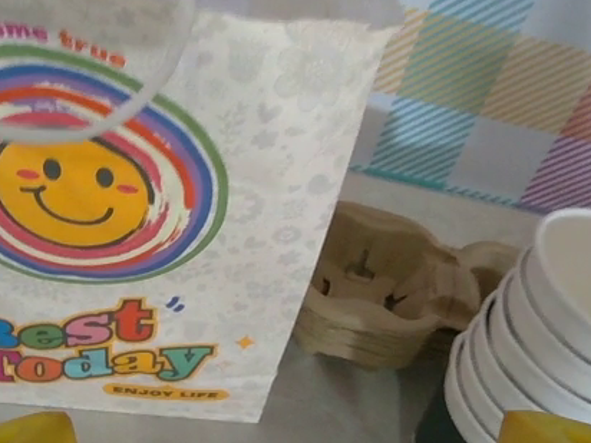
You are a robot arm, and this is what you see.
Based on this photo, what's the distance between pixel (228, 146) and pixel (501, 270)? (in mm) No need to be exact. Digits only. 278
Based on this photo, what's the distance between pixel (324, 182) and pixel (43, 241)? (in mm) No need to be exact. Digits only. 118
Based on this photo, what's the distance between pixel (116, 15) and pixel (78, 187)? (in mm) No need to be exact. Digits only. 73
